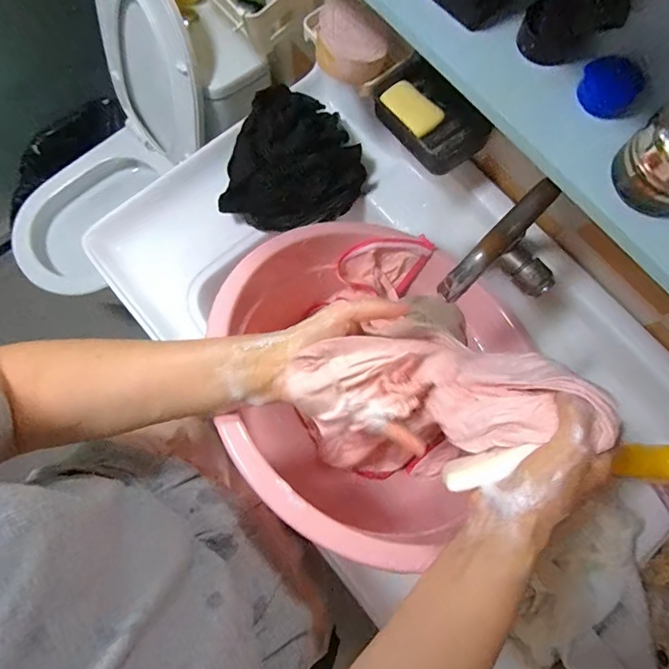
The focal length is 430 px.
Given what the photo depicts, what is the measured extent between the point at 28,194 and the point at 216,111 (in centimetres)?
61.3

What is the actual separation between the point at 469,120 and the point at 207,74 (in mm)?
558

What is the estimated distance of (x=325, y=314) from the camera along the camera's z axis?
385mm

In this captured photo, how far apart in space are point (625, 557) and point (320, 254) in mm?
517

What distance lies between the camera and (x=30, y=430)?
0.321 m

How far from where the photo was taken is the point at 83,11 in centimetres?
103.6

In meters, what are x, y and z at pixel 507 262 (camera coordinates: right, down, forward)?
(0.219, -0.091, 0.537)

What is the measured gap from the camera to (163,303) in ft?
2.094

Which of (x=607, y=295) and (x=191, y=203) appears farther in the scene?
(x=191, y=203)

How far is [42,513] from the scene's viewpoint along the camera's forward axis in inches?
9.57

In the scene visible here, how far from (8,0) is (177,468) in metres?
1.175

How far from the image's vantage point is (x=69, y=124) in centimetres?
128.7

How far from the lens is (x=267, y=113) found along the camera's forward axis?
22.91 inches

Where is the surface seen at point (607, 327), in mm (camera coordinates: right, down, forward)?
(358, -10, 559)

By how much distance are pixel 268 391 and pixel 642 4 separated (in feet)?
1.390

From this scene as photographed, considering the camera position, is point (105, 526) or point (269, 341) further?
point (269, 341)

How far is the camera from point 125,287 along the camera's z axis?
62.3 centimetres

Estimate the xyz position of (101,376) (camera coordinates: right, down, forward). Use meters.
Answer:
(-0.182, 0.033, 0.332)

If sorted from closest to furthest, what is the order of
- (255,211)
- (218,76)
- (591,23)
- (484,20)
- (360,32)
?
(591,23) → (484,20) → (360,32) → (255,211) → (218,76)

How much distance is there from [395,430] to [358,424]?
0.118 ft

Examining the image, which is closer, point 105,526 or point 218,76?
point 105,526

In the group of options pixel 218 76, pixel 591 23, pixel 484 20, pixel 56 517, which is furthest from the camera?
pixel 218 76

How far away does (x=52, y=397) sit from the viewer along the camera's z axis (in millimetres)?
316
